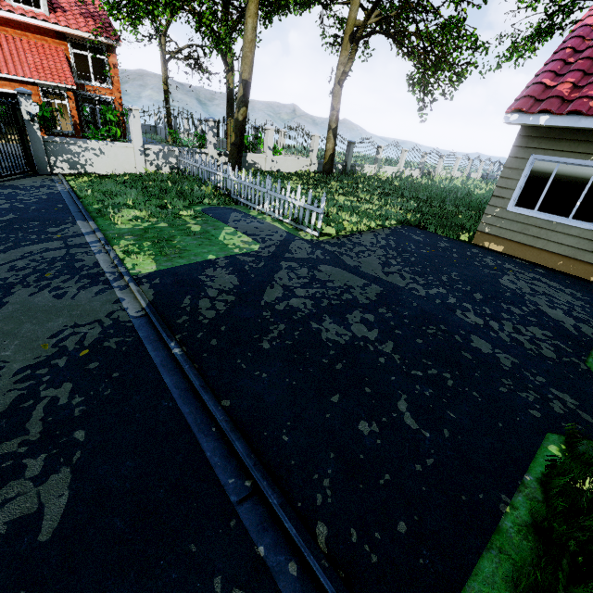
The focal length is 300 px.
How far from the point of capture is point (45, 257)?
204 inches

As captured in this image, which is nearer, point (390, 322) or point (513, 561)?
point (513, 561)

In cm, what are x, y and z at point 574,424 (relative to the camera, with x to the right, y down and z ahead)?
(290, 134, 309)

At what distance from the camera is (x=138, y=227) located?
23.0 ft

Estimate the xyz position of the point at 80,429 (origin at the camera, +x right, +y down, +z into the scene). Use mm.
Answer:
(-1833, 1126, 2512)

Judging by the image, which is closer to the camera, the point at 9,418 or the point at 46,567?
the point at 46,567

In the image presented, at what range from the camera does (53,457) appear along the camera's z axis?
2.29 m

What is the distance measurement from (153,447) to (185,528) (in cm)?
71

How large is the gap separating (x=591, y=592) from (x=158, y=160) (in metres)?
15.9

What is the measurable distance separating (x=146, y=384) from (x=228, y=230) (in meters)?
5.06

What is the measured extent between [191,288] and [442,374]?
150 inches

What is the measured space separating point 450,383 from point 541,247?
6.71m

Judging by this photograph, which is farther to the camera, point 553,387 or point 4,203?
point 4,203

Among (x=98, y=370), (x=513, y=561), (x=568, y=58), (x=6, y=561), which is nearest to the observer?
(x=6, y=561)

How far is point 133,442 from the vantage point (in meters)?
2.48

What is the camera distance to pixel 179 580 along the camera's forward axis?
177cm

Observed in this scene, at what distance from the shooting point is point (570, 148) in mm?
6945

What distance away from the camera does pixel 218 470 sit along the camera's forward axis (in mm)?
2383

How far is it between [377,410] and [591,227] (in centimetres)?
779

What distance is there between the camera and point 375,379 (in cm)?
338

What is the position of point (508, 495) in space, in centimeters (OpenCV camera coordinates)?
(171, 160, 239)

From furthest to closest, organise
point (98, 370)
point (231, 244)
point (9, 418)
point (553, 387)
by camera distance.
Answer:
point (231, 244), point (553, 387), point (98, 370), point (9, 418)

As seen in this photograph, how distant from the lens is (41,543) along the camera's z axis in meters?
1.84
